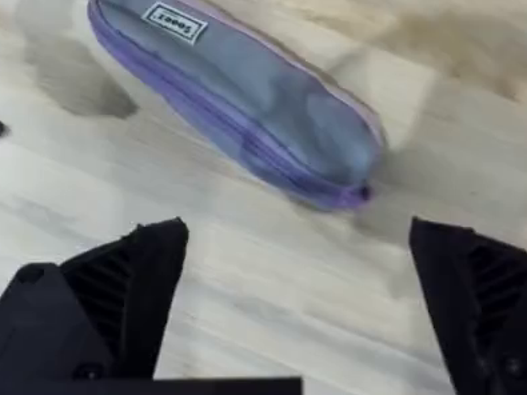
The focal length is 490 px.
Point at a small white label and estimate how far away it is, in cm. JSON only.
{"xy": [163, 16], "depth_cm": 31.2}
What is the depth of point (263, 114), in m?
0.295
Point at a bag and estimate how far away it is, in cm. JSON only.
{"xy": [284, 123], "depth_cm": 30.0}
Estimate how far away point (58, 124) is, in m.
0.418
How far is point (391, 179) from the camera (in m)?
0.385
